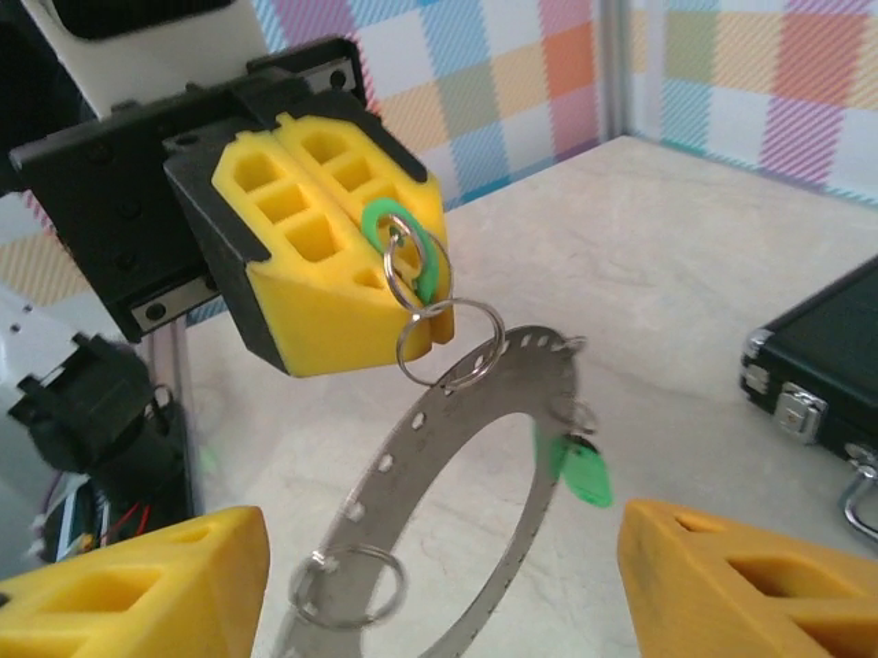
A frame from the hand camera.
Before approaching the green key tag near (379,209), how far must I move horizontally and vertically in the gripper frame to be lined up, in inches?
Go 0.5 in left and 1.8 in up.
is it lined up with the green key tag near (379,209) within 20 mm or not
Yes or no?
no
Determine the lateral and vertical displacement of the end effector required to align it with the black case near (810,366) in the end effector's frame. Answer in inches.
It's 9.3 in right and 3.8 in down.
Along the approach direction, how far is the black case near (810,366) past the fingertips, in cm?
Approx. 22.8 cm.
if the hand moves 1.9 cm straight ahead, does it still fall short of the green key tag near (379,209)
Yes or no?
yes
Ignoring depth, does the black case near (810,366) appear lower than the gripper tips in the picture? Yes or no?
No.
